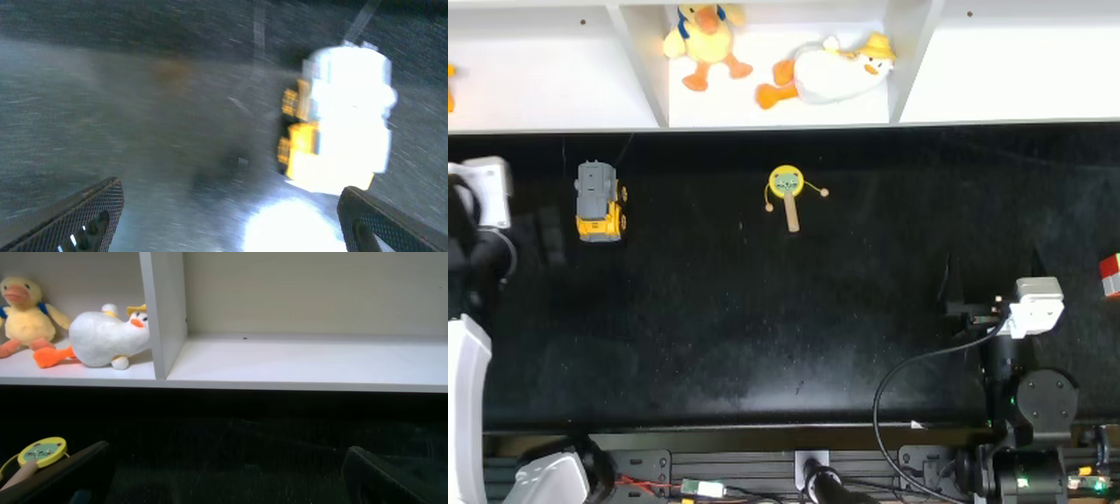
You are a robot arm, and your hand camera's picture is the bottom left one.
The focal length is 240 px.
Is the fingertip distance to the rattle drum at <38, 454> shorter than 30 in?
Yes

